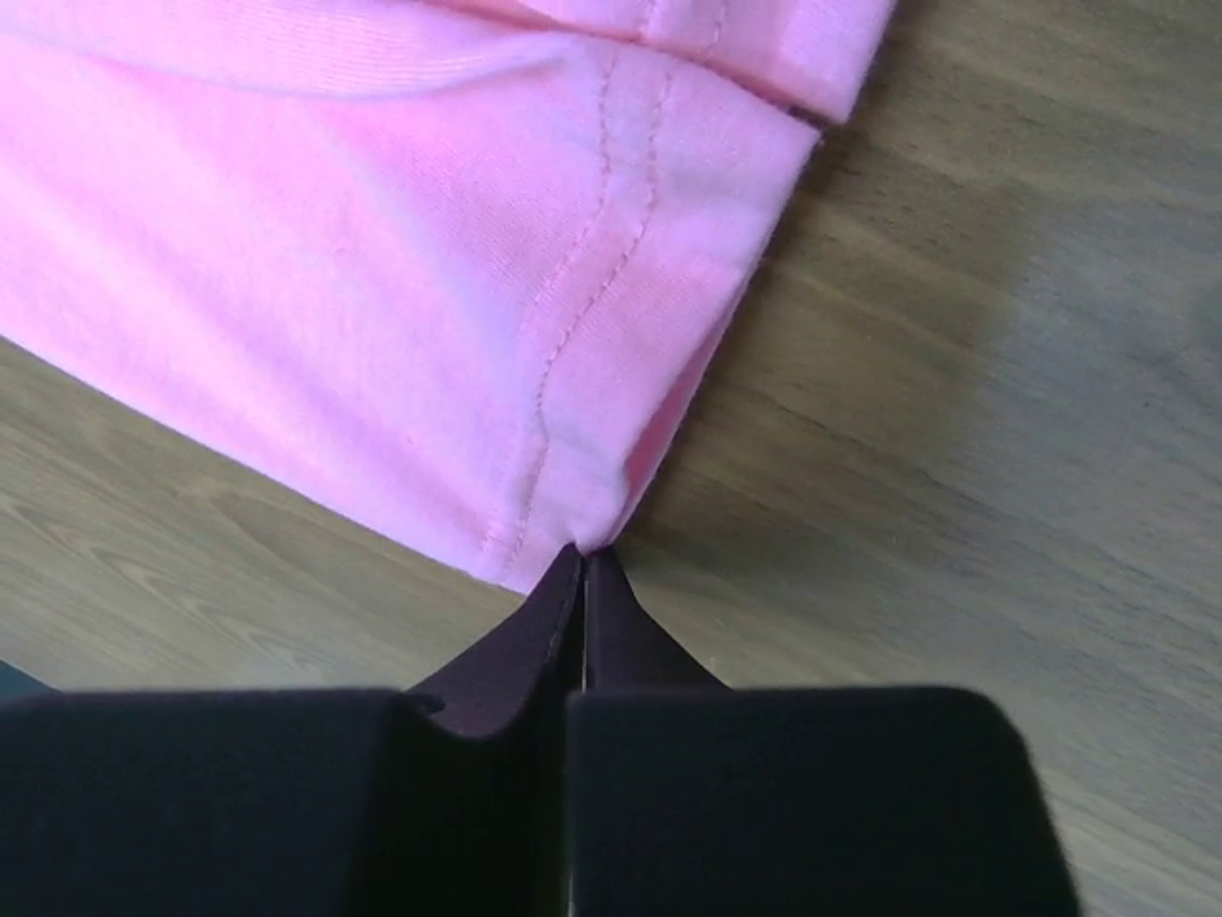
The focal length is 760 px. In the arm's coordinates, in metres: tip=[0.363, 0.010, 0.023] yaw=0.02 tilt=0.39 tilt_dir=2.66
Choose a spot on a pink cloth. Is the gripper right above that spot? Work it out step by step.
Pink cloth: at (417, 256)
Where the gripper would land: (591, 556)
Error right in the picture ≈ -0.024 m
Error up in the picture ≈ 0.061 m
Picture right, in the arm's axes = (cos(yaw), sin(yaw)) = (cos(0.02), sin(0.02)) = (1.000, 0.020)
Picture up, in the arm's axes = (-sin(yaw), cos(yaw)) = (-0.020, 1.000)
Move = error right × picture right + error up × picture up = -0.024 × (1.000, 0.020) + 0.061 × (-0.020, 1.000) = (-0.025, 0.061) m
Target = tip + move = (0.363, 0.010) + (-0.025, 0.061) = (0.338, 0.071) m
Distance to move = √((-0.025)² + 0.061²) = 0.066 m
Lined up (within 0.02 m)? 0.066 ≥ 0.02, so no
